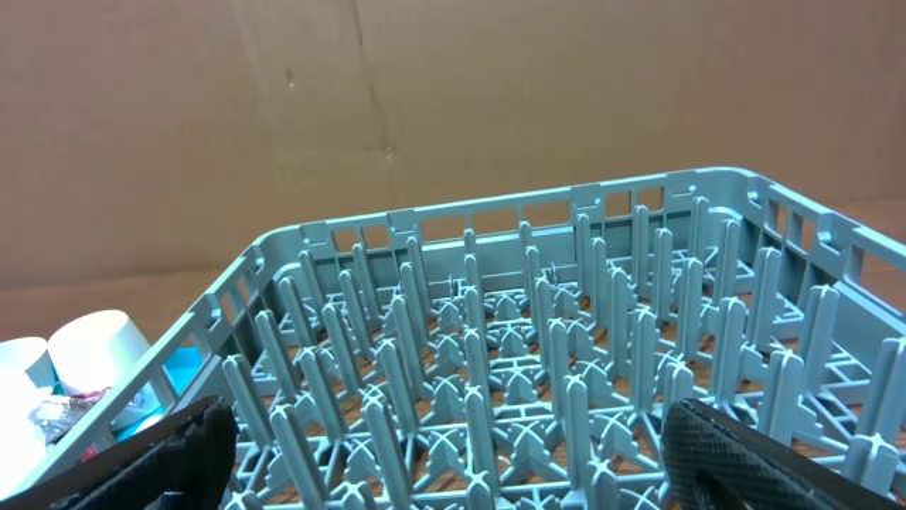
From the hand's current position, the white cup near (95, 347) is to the left.
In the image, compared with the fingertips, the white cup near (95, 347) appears higher.
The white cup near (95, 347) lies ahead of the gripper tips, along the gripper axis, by 23.1 cm.
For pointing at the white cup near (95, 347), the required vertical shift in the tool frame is down.
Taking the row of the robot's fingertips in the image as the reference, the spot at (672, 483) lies below it.
